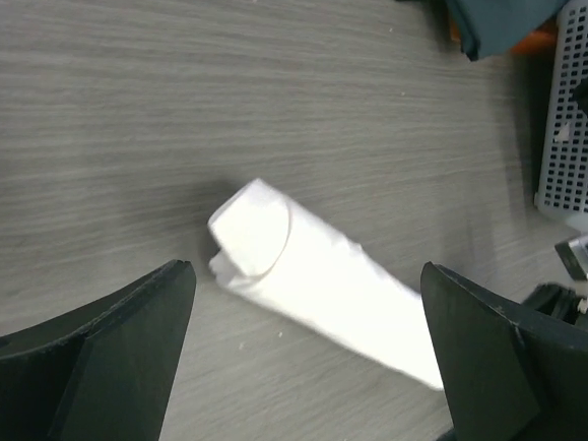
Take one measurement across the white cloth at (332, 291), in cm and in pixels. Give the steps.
Actual size ≈ 6.8 cm
Edges: (311, 327), (360, 247)
Size in pixels = √((360 − 311)² + (327 − 247)²) = 94 px
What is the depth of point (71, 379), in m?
0.07
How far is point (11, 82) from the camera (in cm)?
21.9
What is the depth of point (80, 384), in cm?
7.5
